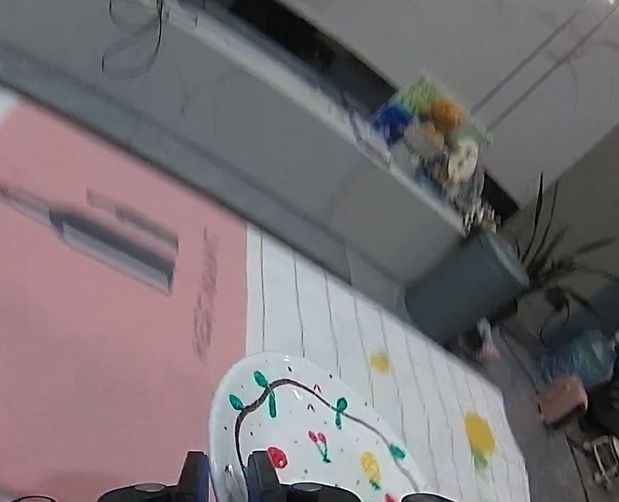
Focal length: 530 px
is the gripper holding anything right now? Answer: No object is visibly gripped, though the dark fingers are right by the edge of the white painted dish.
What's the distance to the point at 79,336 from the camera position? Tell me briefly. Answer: 0.34 m.
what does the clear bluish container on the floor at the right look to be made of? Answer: It looks like see-through plastic.
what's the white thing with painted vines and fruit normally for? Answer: serving or eating food
